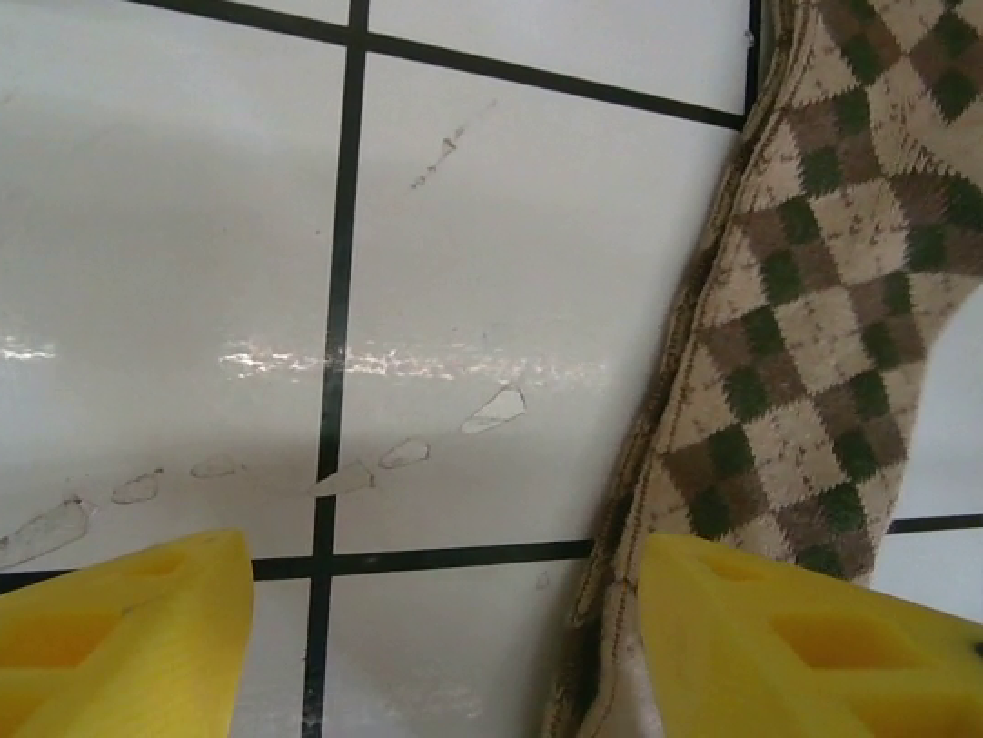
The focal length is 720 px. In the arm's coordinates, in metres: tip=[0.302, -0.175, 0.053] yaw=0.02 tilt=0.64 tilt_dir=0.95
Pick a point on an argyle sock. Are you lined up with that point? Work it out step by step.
Argyle sock: at (838, 284)
Spot straight below the gripper: (344, 496)
Gap right in the picture: about 0.128 m
Gap up in the picture: about 0.043 m
Picture right, in the arm's axes = (cos(yaw), sin(yaw)) = (cos(0.02), sin(0.02)) = (1.000, 0.020)
Picture up, in the arm's axes = (-sin(yaw), cos(yaw)) = (-0.020, 1.000)
Move = gap right * picture right + gap up * picture up = 0.128 * (1.000, 0.020) + 0.043 * (-0.020, 1.000) = (0.127, 0.046) m
Target = tip + move = (0.302, -0.175) + (0.127, 0.046) = (0.429, -0.129) m
Length of the move = sqrt(0.127^2 + 0.046^2) = 0.135 m
Lined up (within 0.02 m)? 0.135 >= 0.02, so no
